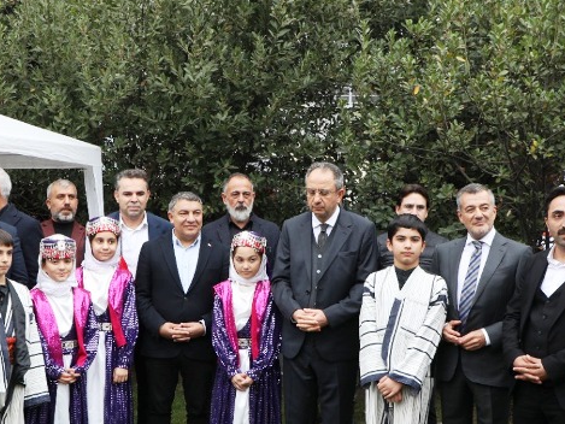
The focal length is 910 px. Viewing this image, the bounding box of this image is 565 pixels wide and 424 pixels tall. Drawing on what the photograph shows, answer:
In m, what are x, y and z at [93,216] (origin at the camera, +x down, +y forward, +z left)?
(0.03, 7.23, 1.52)

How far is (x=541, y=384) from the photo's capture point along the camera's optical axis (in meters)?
4.71

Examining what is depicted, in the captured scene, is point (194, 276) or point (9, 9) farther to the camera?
point (9, 9)

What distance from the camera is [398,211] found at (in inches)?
241

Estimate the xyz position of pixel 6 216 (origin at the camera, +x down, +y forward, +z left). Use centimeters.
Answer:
(3, 676, 208)

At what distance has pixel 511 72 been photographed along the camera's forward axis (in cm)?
713

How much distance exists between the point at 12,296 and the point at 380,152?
11.6 feet

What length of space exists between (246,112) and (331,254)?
2.38m

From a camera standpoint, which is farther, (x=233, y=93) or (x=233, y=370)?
(x=233, y=93)

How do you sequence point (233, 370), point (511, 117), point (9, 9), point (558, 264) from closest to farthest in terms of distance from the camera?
point (558, 264) → point (233, 370) → point (511, 117) → point (9, 9)

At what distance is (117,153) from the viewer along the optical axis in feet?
26.7

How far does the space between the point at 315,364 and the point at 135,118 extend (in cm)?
326

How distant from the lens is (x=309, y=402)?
5657 millimetres

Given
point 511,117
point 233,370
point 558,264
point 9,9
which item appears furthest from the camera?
point 9,9

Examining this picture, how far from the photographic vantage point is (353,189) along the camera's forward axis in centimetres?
779

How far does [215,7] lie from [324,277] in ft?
10.6

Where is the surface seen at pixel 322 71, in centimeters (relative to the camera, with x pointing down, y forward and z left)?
(-118, 783, -33)

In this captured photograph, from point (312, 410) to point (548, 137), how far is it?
2924 millimetres

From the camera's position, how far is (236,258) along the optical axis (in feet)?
19.0

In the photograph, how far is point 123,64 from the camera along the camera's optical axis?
7.61 metres

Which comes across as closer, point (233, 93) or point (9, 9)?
point (233, 93)

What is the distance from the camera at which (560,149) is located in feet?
23.1

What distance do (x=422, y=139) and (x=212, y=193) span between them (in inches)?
74.9
